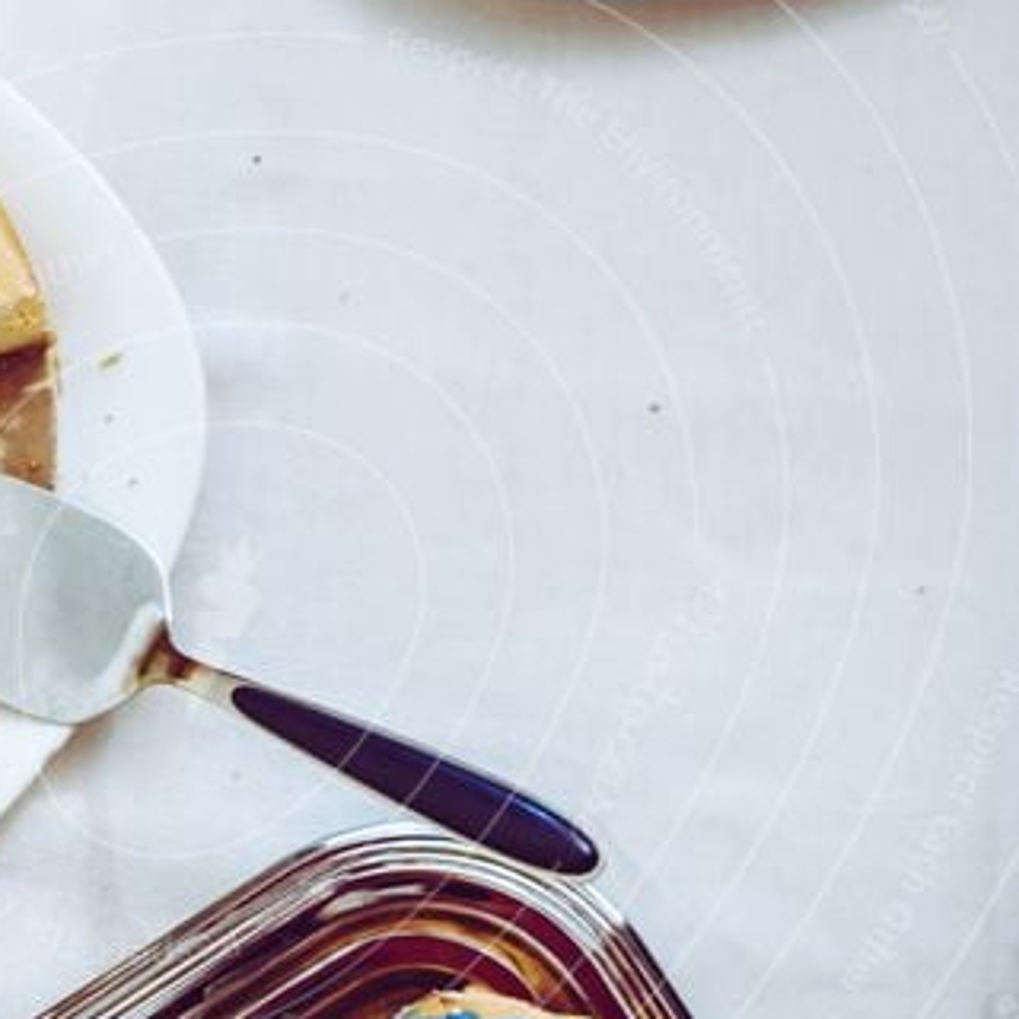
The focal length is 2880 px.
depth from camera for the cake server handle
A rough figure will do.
73 cm
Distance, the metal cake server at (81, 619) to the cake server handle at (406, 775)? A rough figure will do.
9 cm
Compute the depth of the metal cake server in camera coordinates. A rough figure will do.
72 cm
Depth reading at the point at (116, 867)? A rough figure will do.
74 cm
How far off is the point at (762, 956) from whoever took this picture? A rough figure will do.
73 cm
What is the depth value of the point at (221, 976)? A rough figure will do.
73 cm
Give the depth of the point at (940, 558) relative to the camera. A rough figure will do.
74 cm
